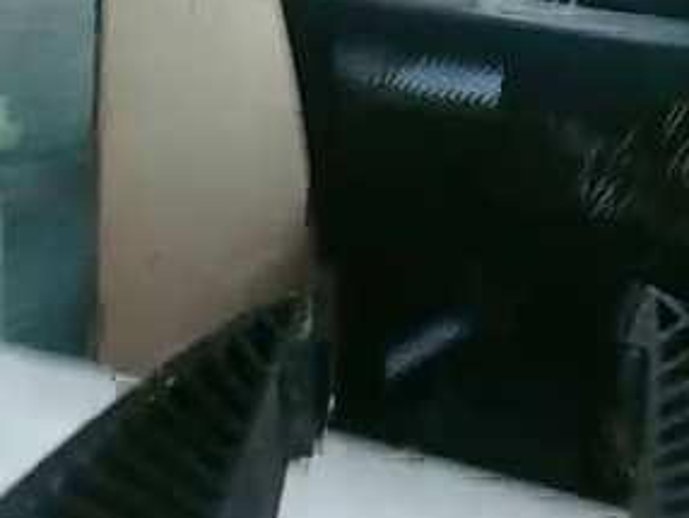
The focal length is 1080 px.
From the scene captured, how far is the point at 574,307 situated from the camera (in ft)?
1.795

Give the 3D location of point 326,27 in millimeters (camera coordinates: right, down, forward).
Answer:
(-9, -119, 553)

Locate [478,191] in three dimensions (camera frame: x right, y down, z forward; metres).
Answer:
(0.068, -0.034, 0.549)

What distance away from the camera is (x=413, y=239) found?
585 millimetres

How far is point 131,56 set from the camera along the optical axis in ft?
3.494

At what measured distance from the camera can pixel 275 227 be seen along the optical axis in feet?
4.406

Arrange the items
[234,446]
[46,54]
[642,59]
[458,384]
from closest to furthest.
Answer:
1. [234,446]
2. [642,59]
3. [458,384]
4. [46,54]

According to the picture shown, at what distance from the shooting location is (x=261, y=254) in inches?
52.18

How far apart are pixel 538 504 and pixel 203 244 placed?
32.23 inches

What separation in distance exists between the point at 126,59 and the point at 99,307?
0.252 metres

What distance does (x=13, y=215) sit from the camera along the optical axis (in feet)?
3.646

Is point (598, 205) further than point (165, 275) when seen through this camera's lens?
No

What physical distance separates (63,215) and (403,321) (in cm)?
64.0

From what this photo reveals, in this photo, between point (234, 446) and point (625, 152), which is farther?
point (625, 152)

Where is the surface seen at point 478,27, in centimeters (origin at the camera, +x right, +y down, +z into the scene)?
(6.2, -10.8, 49.6)

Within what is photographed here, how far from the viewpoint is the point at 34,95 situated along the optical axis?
1109 millimetres

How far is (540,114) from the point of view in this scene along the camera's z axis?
1.651ft

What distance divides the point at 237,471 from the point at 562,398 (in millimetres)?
483

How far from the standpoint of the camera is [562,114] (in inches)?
19.54

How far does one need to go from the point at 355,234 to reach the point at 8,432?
220 mm

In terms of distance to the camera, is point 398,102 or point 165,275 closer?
point 398,102

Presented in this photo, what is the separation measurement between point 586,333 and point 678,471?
1.505 ft

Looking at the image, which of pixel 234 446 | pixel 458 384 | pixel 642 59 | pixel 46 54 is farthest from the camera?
pixel 46 54
